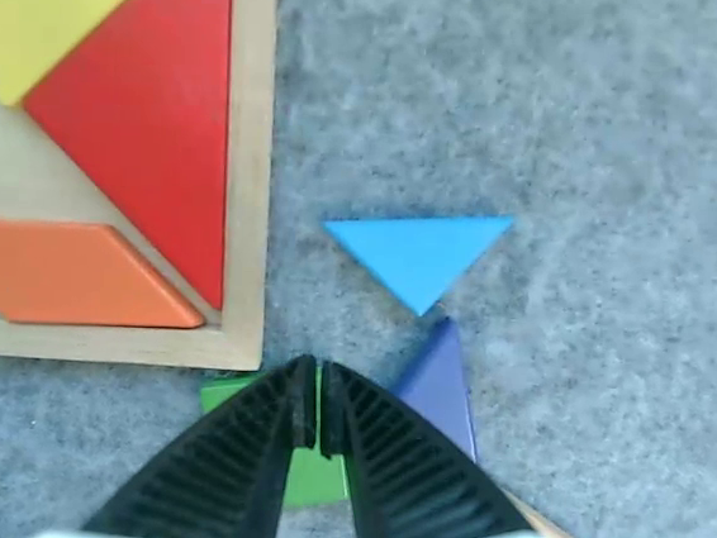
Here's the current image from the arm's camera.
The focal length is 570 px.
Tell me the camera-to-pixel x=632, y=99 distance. 0.148 m
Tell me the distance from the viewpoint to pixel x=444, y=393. 0.147 m
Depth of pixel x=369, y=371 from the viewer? 0.156 m
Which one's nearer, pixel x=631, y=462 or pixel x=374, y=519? Pixel x=374, y=519
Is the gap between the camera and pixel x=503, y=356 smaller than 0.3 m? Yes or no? Yes
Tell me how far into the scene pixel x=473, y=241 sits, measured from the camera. 0.143 m
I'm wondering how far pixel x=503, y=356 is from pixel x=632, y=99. 0.075 m
